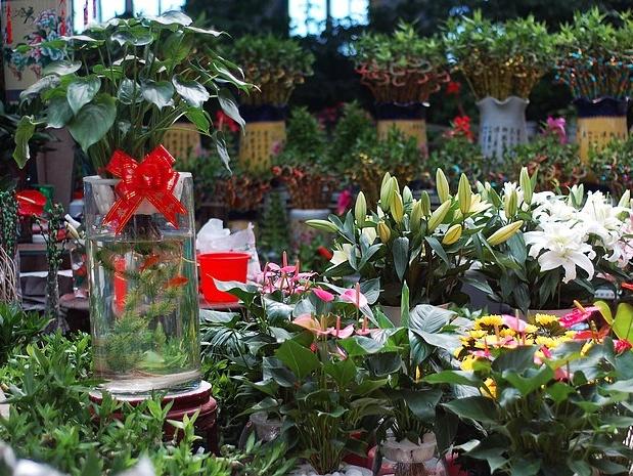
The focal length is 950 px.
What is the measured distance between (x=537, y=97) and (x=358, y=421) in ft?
18.7

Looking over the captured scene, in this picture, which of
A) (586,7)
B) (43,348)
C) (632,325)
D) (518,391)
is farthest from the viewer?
(586,7)

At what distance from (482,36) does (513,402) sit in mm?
3309

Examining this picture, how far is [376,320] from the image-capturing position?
6.12 feet

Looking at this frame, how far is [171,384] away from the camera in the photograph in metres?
1.82

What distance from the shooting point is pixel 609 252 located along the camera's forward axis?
2600 mm

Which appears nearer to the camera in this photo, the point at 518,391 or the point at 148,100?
the point at 518,391

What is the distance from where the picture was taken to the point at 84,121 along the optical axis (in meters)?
1.69

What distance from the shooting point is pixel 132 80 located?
73.0 inches

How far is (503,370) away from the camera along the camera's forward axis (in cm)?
153

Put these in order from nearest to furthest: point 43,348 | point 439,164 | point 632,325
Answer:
point 632,325 < point 43,348 < point 439,164

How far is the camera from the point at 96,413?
1.70 m

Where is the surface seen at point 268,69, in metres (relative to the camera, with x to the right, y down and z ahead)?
(-0.27, -0.93, 5.25)

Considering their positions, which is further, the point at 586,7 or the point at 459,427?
the point at 586,7

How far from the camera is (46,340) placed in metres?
2.28

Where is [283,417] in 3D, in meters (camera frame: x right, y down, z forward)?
(-0.06, 0.34, 1.78)

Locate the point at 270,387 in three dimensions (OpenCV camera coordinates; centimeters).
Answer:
(-8, 27, 175)

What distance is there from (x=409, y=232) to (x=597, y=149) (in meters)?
2.36

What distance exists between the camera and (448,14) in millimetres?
7102

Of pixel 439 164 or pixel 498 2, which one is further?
pixel 498 2

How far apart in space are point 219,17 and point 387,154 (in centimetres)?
288

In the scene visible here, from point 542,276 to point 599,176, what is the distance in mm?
2016

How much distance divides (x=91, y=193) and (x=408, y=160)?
318cm
